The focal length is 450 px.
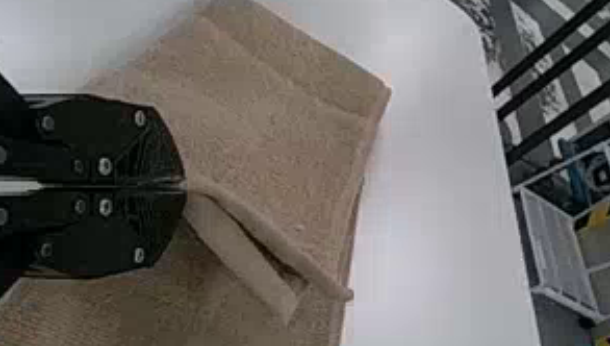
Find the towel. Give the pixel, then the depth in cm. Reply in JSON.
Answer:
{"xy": [252, 113], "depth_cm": 32.5}

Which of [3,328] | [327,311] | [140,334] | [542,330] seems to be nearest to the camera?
[3,328]

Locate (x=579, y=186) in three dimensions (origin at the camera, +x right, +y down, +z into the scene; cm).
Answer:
(146.5, 7.2, 229.9)

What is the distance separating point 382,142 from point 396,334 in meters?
0.176

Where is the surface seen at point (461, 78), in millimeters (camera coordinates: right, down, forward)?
(203, -123, 575)

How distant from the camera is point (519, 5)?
417.5cm

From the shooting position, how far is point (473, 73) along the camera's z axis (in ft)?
1.974

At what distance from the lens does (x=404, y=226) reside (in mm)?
365

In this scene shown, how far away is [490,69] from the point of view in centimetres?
292.3

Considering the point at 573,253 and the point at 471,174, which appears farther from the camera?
the point at 573,253

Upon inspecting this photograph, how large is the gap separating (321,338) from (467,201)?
0.240 meters

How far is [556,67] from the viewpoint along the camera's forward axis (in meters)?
2.069

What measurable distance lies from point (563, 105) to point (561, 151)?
0.987 m

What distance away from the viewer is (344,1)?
52.1 cm

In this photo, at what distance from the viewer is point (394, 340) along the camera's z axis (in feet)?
0.978

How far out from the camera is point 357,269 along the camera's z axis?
31.4 cm

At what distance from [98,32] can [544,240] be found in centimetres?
204.8

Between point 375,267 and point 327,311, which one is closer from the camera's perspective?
point 327,311
